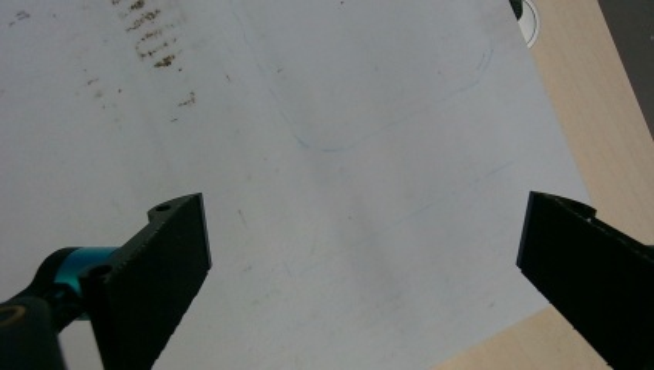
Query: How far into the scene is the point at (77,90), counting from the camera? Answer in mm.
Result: 247 millimeters
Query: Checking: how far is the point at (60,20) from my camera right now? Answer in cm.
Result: 24.5 centimeters
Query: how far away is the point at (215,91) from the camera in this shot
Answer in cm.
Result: 25.6 centimeters
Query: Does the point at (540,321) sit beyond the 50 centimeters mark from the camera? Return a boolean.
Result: false
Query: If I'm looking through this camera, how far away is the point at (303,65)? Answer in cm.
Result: 26.1 centimeters
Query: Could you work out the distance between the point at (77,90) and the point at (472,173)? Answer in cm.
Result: 31.4 centimeters
